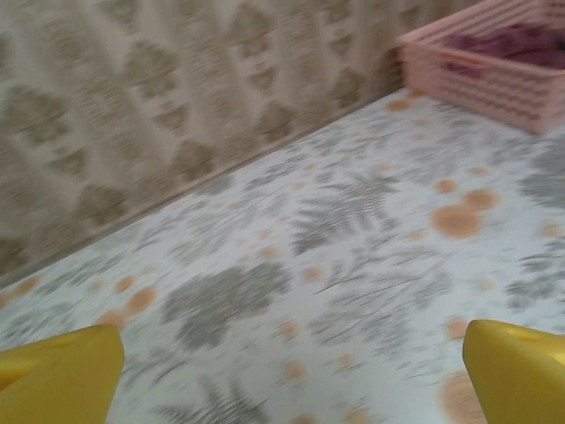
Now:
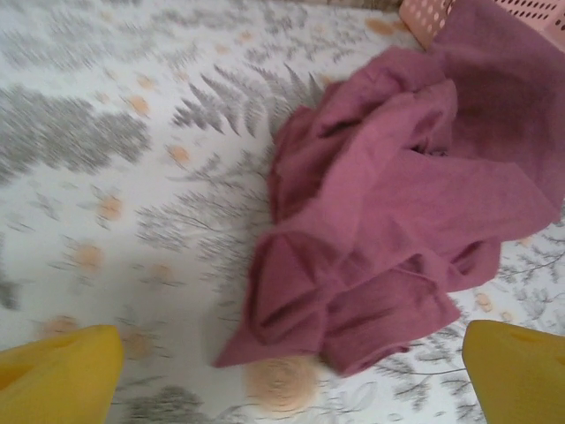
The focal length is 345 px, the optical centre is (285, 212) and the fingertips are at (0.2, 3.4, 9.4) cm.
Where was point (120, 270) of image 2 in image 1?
[317, 371]
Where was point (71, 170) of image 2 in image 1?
[252, 315]
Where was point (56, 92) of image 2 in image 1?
[215, 268]
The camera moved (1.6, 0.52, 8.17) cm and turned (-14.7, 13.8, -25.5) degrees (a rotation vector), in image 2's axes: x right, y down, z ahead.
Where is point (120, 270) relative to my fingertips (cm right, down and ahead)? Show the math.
Same point in image 1: (317, 371)
Lens distortion: small
Without the rotation = (317, 371) rotated by (14.7, -13.8, 25.5) degrees = (187, 259)
Parallax in x = 187 - 120 = 67 px
Pixels from centre = 187 - 285 = -98 px
Depth = (focal length * move right - pixels from centre * move ahead) / parallax = (345 * 1.6 - (-98) * 8.17) / 67 = (552 - (-800.66)) / 67 = 1352.66 / 67 = 20.2 cm
Right of the camera = (x - centre x) * depth / focal length = (120 - 285) * 20.2 / 345 = -9.7 cm
Down from the camera = (y - centre y) * depth / focal length = (270 - 212) * 20.2 / 345 = 3.4 cm
Offset = (right, down, depth) - fingertips = (-9.7, 3.4, 20.2) - (0.2, 3.4, 9.4) = (-9.9, 0.0, 10.8) cm
If I closed now, would that point be between the fingertips? no
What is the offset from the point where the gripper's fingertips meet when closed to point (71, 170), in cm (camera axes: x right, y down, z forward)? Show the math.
Same point in image 1: (252, 315)
Lens distortion: small
Without the rotation = (252, 315) rotated by (14.7, -13.8, 25.5) degrees = (146, 186)
Parallax in x = 146 - 71 = 75 px
Pixels from centre = 146 - 285 = -139 px
Depth = (focal length * move right - pixels from centre * move ahead) / parallax = (345 * 1.6 - (-139) * 8.17) / 75 = (552 - (-1135.63)) / 75 = 1687.63 / 75 = 22.5 cm
Right of the camera: about -14.1 cm
Down from the camera: about -2.8 cm
Offset = (right, down, depth) - fingertips = (-14.1, -2.8, 22.5) - (0.2, 3.4, 9.4) = (-14.3, -6.2, 13.1) cm
If I closed now, would that point be between the fingertips? no
